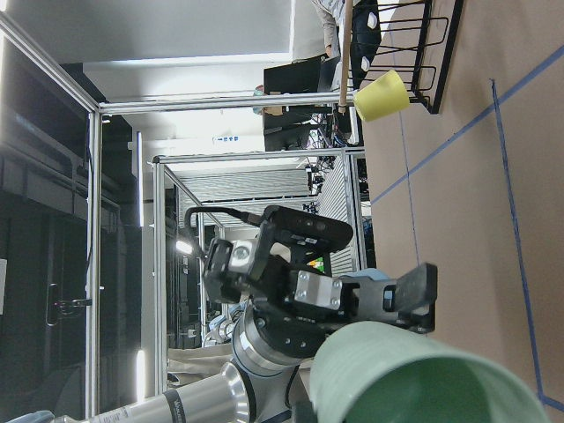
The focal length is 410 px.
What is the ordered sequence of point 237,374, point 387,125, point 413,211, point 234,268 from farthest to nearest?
point 387,125 > point 413,211 > point 237,374 > point 234,268

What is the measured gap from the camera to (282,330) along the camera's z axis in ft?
1.168

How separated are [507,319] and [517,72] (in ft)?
1.136

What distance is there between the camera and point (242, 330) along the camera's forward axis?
16.14 inches

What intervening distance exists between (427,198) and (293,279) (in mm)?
613

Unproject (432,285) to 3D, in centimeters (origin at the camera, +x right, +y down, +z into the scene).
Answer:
(9.4, 4.8, 25.7)

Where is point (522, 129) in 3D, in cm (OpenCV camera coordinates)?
(31.2, -10.6, 53.0)

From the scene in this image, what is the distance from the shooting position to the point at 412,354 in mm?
181

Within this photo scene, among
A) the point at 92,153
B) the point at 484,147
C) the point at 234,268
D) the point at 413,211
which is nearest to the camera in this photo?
the point at 234,268

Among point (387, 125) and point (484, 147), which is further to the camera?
point (387, 125)

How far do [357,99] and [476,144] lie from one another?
0.223 m

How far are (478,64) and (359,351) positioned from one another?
582 millimetres

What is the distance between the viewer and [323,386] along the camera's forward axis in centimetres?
19.5

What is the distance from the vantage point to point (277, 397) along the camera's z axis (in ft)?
1.468

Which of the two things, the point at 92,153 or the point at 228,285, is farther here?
the point at 92,153

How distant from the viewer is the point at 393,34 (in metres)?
1.014

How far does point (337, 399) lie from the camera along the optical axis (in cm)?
17.5

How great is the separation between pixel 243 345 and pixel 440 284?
54.8cm

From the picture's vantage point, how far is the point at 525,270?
54.4 cm

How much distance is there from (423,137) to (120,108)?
100.6 cm

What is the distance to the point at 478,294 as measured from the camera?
0.676 meters

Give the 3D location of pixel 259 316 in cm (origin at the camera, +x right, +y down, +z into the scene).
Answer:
(-2.1, 9.5, 36.3)

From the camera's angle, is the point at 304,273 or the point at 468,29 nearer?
the point at 304,273
